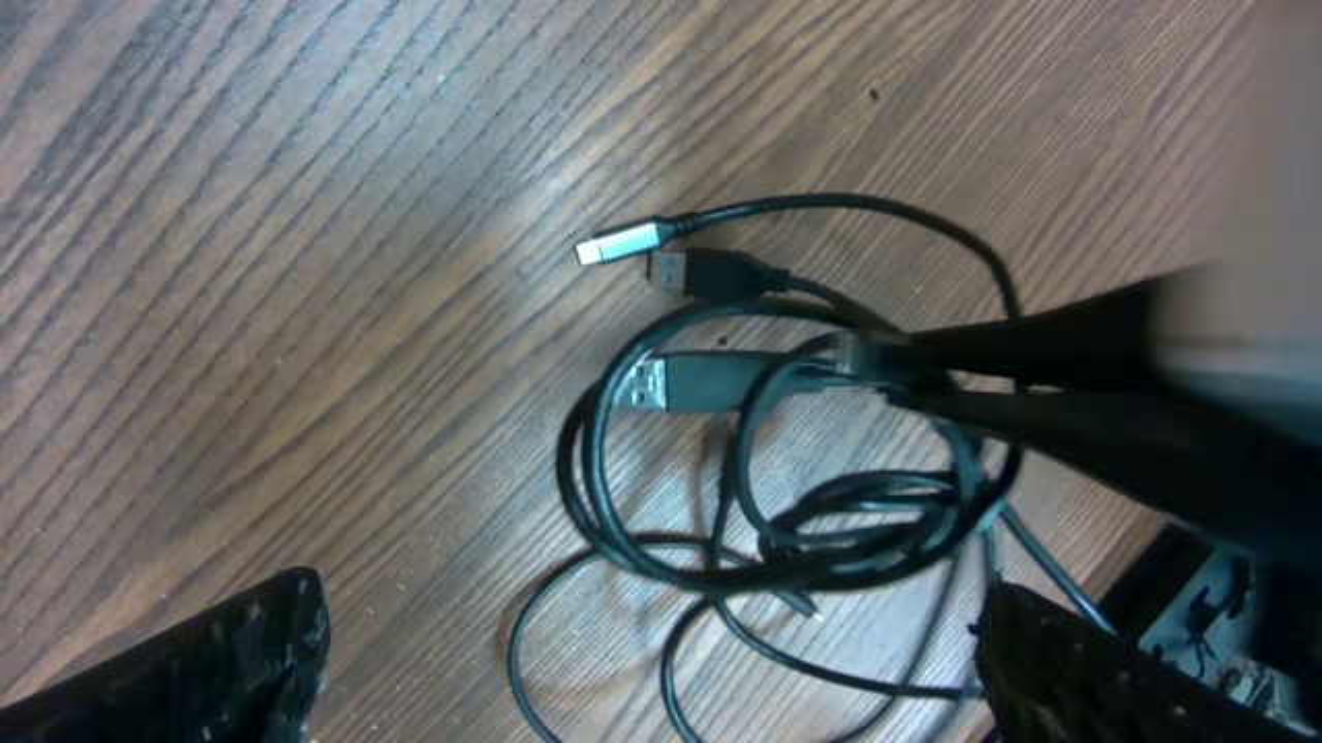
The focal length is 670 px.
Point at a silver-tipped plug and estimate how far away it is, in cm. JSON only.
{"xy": [612, 250], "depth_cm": 23.3}
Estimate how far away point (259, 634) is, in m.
0.079
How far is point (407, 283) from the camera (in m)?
0.214
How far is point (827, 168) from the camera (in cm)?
25.3
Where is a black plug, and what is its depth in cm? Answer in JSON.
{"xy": [699, 269], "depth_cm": 24.2}
